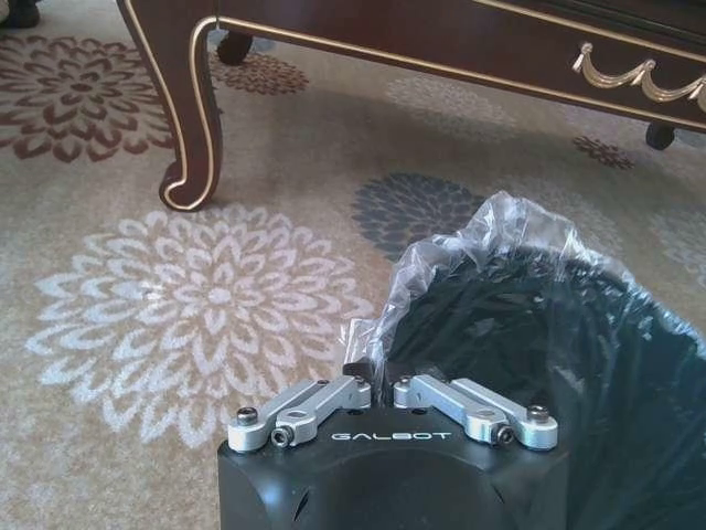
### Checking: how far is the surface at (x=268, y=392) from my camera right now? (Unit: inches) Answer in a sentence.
From the look of it, the surface at (x=268, y=392) is 21.1 inches from the camera.

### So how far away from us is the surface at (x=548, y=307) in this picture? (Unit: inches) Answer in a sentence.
Along the camera's viewing axis, the surface at (x=548, y=307) is 10.6 inches out.

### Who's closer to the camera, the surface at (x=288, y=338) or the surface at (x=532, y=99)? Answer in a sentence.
Of the surface at (x=288, y=338) and the surface at (x=532, y=99), the lower depth value goes to the surface at (x=288, y=338).

